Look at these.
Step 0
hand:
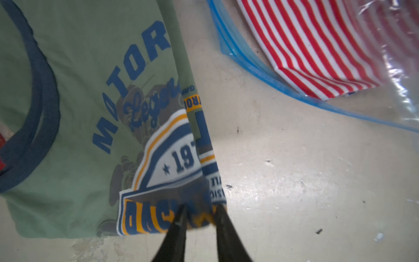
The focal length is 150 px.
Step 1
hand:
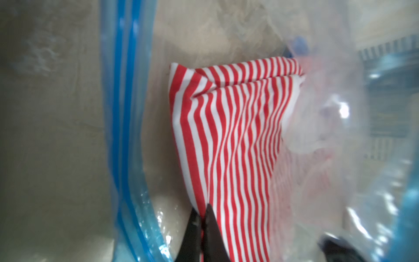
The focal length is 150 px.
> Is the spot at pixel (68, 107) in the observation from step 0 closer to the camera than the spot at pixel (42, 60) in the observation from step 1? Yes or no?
No
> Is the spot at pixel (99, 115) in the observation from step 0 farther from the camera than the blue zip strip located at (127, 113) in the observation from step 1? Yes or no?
Yes
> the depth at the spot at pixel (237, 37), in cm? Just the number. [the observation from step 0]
16.5
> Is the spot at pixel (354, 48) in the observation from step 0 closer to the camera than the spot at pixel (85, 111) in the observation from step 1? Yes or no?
No
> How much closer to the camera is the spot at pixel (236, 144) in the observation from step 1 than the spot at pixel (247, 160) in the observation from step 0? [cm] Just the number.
4.2
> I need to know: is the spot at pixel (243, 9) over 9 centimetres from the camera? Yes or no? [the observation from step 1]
Yes
